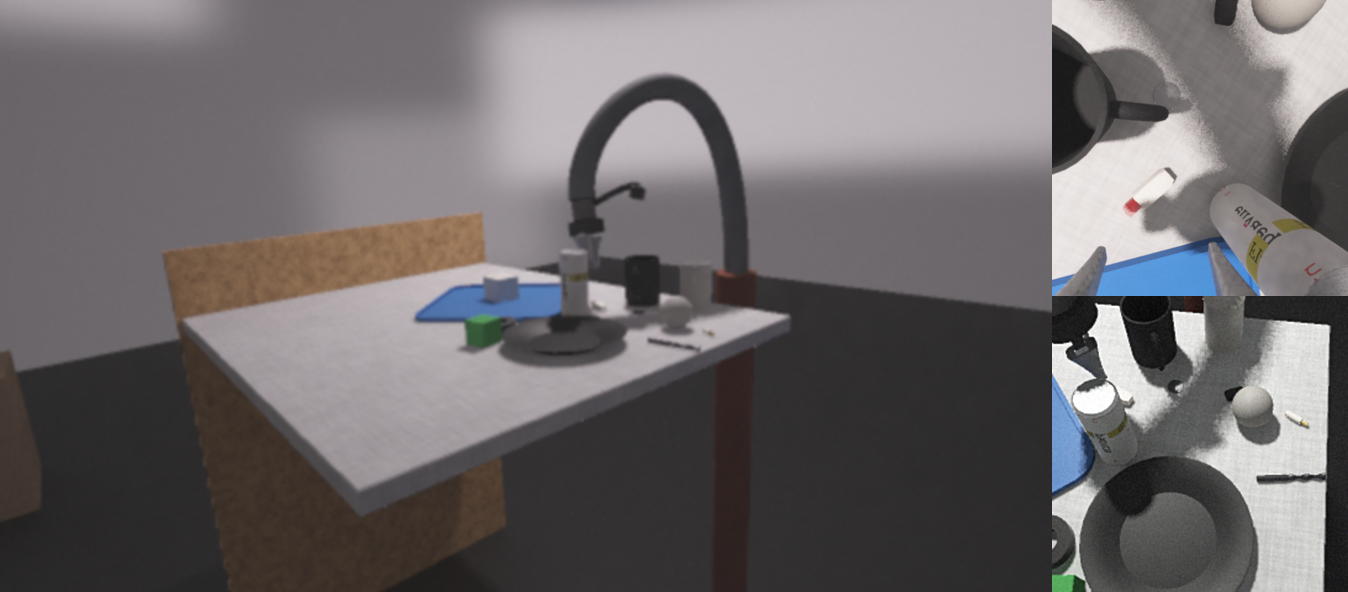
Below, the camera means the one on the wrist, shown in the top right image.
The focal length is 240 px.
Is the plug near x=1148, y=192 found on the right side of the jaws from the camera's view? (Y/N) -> N
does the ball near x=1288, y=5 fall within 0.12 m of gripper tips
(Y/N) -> N
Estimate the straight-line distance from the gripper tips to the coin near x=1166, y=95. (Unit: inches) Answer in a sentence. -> The straight-line distance between the gripper tips and the coin near x=1166, y=95 is 5 in.
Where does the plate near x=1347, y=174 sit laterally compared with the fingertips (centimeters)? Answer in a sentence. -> To line the gripper up with the plate near x=1347, y=174, it needs to move 20 cm right.
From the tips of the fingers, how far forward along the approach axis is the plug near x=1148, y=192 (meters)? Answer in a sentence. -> Projected onto the approach axis, the distance from the fingertips to the plug near x=1148, y=192 comes to 0.07 m.
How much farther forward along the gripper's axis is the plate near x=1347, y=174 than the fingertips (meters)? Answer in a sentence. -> Ignoring sideways offset, the plate near x=1347, y=174 is ahead of the fingertips along the gripper's axis by 0.11 m.
